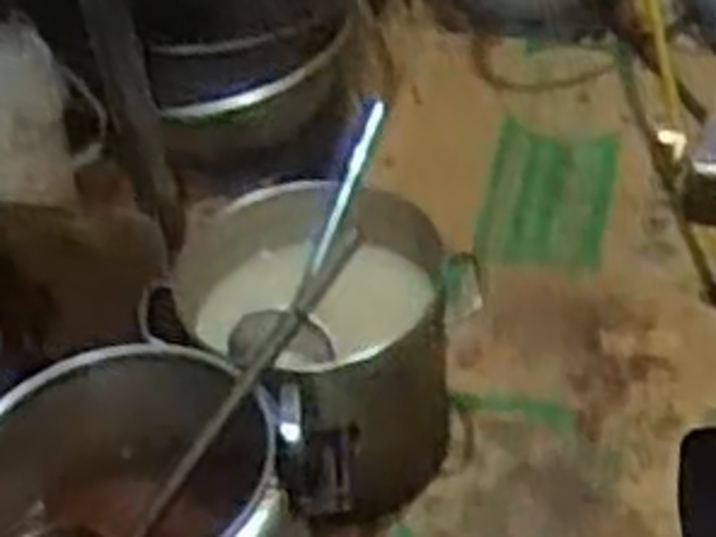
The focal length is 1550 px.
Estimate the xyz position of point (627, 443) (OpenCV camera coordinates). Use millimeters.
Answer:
(337, 221, 1930)

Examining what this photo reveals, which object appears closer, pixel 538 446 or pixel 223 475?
pixel 223 475

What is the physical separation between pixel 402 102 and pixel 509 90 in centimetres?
17.8

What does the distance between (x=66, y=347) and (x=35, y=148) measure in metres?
0.279

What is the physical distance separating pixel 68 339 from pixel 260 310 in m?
0.213

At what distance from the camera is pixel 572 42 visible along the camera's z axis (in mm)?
2656

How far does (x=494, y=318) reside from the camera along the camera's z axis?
6.662ft

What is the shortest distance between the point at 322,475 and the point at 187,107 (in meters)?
0.596

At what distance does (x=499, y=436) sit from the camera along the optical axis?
2.127 metres

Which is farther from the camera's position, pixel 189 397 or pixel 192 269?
pixel 192 269

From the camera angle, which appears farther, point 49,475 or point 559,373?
point 559,373

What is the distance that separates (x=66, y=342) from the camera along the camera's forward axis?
5.840 ft

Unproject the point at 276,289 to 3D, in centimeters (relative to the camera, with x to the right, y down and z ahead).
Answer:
(-9.2, 2.3, 179.6)

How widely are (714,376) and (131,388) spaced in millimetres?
819

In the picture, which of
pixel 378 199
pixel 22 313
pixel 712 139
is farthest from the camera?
pixel 378 199

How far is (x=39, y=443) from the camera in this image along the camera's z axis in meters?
1.702

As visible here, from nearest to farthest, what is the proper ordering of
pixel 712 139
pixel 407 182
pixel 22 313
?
pixel 712 139, pixel 22 313, pixel 407 182

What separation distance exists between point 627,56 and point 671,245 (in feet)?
1.542

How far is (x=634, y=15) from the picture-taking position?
2.689 meters

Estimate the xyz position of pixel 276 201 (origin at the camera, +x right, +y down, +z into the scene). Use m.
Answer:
(-0.099, -0.082, 1.928)

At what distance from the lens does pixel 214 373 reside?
1.659m

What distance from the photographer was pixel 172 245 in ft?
6.215

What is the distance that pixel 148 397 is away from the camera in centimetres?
167.7
